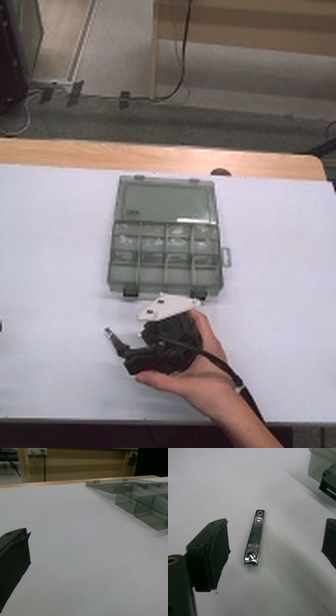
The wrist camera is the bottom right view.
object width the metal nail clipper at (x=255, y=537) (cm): 1
